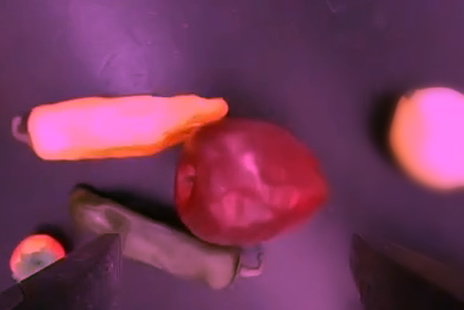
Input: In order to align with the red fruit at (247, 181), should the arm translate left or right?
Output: Right.
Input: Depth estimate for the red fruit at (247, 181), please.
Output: Approx. 218 mm.
